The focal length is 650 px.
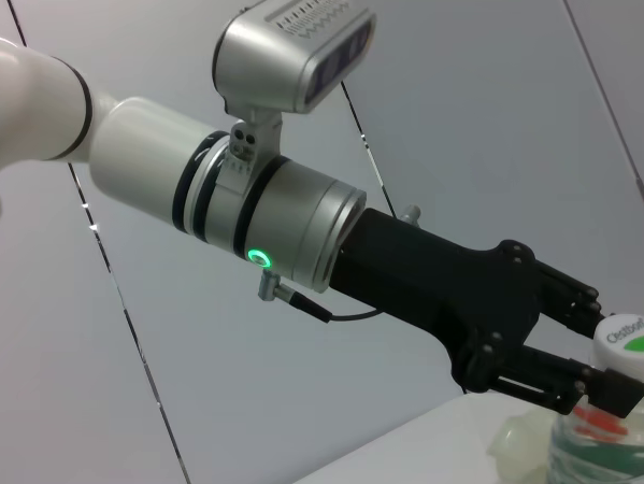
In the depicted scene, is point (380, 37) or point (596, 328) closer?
point (596, 328)

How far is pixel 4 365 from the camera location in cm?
77.7

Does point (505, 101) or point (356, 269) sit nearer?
point (356, 269)

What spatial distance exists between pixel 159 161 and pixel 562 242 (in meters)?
0.50

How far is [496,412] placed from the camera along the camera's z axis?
0.80m

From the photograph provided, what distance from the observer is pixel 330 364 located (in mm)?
892

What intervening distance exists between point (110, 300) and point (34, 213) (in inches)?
5.58

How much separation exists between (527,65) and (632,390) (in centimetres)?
42.8

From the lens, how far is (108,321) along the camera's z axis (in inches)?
32.37

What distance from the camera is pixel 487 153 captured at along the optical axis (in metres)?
0.75

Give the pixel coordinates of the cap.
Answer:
(629, 342)

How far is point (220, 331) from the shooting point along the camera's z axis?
85.9 cm

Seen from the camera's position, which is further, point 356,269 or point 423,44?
point 423,44

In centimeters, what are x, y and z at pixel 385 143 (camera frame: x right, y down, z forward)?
(9.0, -13.9, 92.2)

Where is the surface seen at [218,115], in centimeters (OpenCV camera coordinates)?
(-14.3, -17.6, 90.7)

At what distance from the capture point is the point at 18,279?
2.620ft

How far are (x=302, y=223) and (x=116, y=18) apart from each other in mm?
685

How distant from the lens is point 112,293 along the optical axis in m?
0.83
